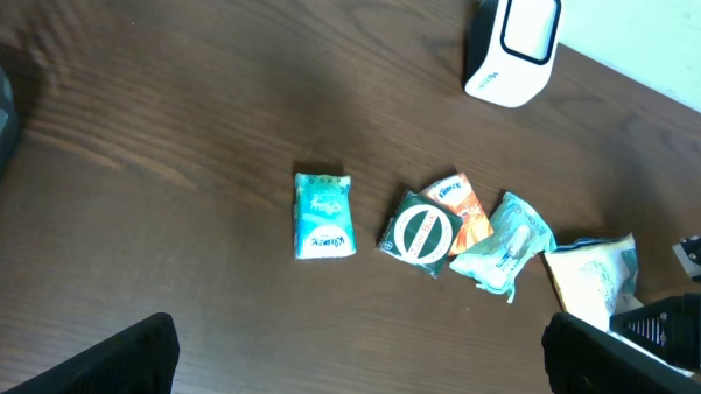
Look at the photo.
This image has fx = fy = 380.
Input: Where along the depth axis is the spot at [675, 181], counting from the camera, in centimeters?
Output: Looks like 56.5 cm.
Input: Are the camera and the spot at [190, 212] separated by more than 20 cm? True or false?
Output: True
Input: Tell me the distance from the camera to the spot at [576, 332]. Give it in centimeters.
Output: Roughly 8.0 cm.
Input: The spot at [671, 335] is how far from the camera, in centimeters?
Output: I'd say 34.0 cm.
